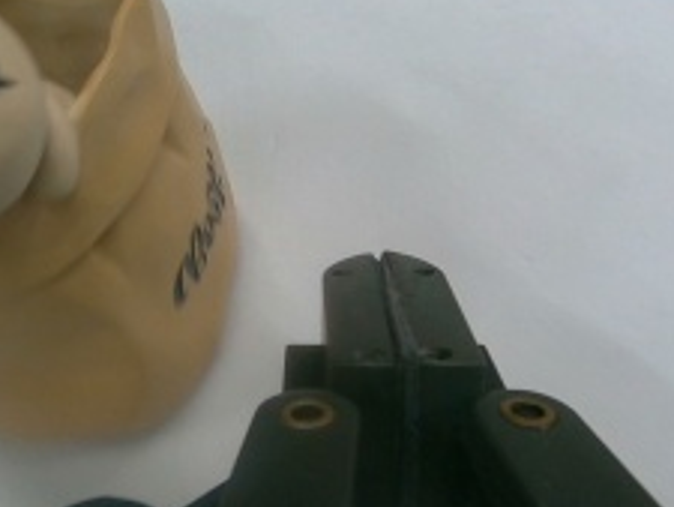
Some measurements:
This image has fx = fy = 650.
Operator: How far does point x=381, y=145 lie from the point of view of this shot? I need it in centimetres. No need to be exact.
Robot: About 18 centimetres.
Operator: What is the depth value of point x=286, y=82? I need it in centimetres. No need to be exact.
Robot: About 20 centimetres.
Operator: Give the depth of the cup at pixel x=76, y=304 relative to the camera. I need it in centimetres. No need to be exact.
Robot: Roughly 10 centimetres.
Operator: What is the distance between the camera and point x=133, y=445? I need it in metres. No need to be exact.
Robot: Looks like 0.14 metres.
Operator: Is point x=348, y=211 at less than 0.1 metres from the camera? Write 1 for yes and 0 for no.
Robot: 0
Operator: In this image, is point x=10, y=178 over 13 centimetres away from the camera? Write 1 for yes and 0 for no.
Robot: 0
